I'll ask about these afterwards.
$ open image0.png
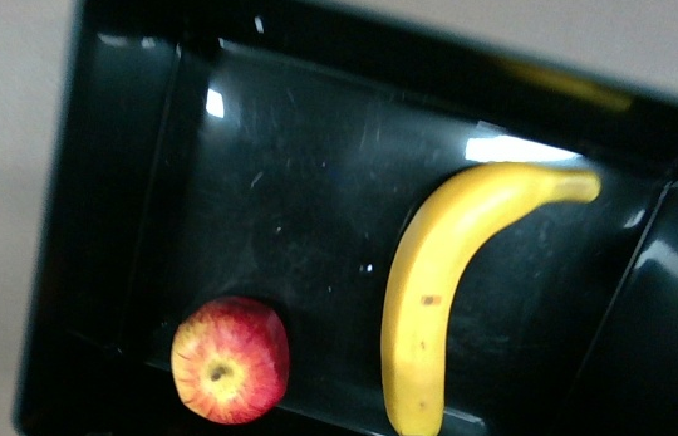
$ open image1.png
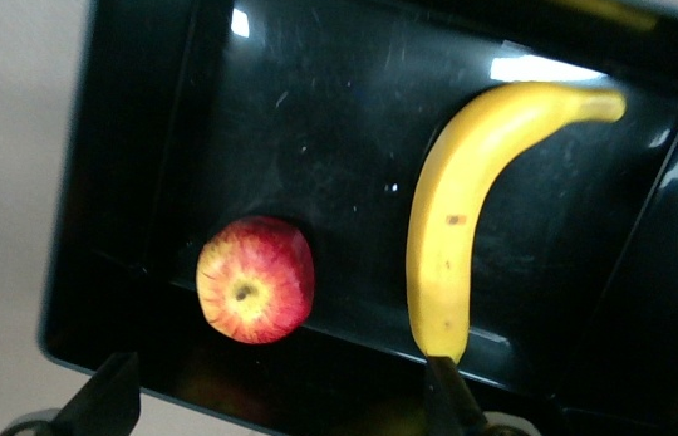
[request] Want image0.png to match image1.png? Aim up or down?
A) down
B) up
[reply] A
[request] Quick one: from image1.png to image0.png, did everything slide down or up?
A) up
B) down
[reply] B
